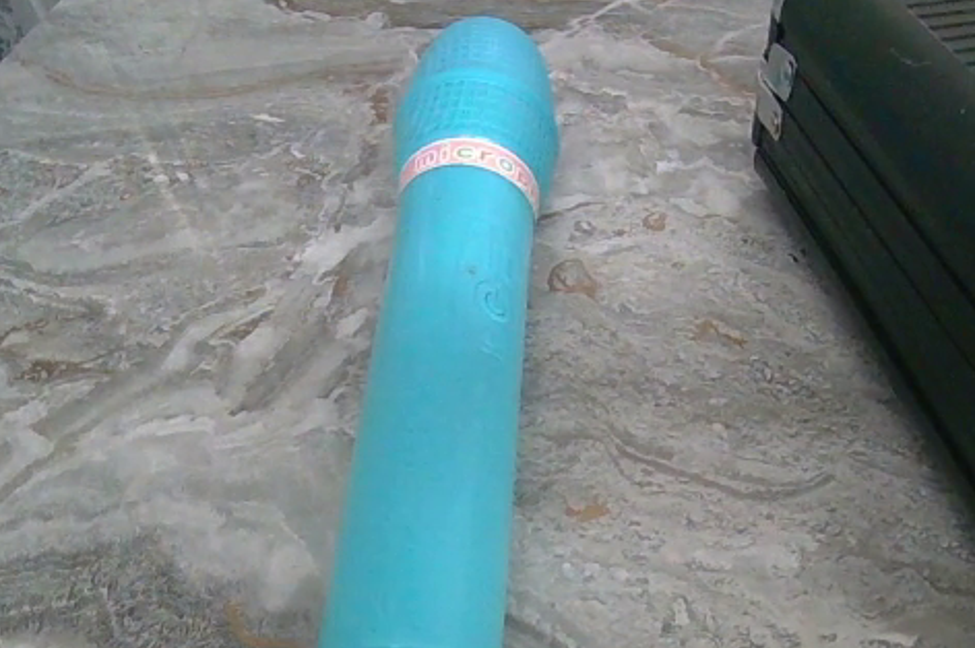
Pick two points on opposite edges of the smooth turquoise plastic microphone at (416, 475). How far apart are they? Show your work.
Physical size: about 3.1 cm
Opposite edges: (352, 469), (512, 485)
Apparent size = sqrt((512 - 352)^2 + (485 - 469)^2) = 161 px
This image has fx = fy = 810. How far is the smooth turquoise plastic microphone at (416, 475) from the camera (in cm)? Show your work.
Distance = focal length * physical size / apparent size = 810 * 3.1 / 161 = 15.6 cm
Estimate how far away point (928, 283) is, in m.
0.161
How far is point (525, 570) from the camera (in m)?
0.171
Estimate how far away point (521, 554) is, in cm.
17.3
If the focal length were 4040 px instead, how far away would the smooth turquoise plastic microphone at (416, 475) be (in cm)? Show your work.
Distance = focal length * physical size / apparent size = 4040 * 3.1 / 161 = 77.8 cm
